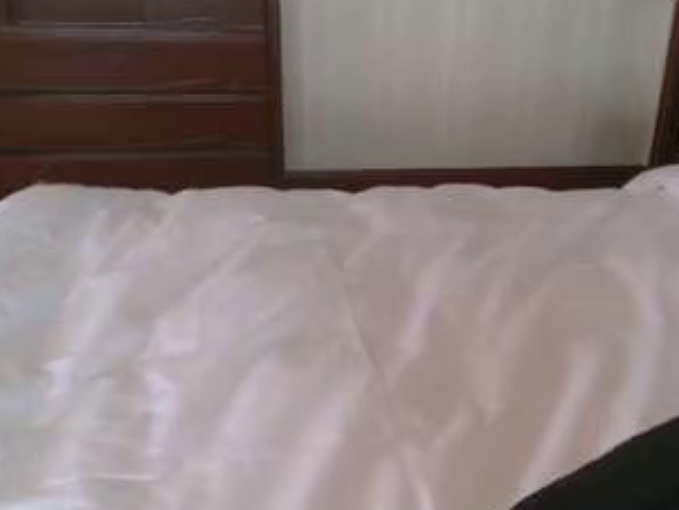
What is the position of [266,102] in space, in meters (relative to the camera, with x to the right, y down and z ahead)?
(-0.220, -0.470, 2.902)

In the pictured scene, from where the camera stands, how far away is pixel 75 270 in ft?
3.647

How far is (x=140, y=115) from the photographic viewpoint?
285.7 centimetres

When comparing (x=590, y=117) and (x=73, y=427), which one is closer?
(x=73, y=427)

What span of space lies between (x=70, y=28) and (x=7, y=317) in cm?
194.2

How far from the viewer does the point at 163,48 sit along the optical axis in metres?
2.805

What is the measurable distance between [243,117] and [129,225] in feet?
5.540

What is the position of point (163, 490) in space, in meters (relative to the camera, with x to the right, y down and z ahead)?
(-0.139, 0.187, 0.702)

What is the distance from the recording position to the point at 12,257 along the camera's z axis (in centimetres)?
113.8

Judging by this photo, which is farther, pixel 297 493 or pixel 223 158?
pixel 223 158

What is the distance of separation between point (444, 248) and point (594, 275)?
0.681 feet

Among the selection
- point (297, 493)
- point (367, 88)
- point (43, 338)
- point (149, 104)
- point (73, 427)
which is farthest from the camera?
point (367, 88)

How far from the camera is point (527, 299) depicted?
41.31 inches

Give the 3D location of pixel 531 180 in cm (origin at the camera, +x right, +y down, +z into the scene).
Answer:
(77.8, -29.7, 358.6)

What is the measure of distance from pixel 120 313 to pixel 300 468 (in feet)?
1.212

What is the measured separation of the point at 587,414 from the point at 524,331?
17.8 cm

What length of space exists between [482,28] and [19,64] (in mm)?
1624

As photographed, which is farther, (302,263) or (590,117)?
(590,117)

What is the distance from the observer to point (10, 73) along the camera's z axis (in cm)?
275.8

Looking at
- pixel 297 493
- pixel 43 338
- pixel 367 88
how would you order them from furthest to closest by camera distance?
1. pixel 367 88
2. pixel 43 338
3. pixel 297 493

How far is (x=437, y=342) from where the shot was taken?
94.2 centimetres

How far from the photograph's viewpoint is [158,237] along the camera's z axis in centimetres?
121.6

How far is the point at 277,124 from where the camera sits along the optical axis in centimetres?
294.5
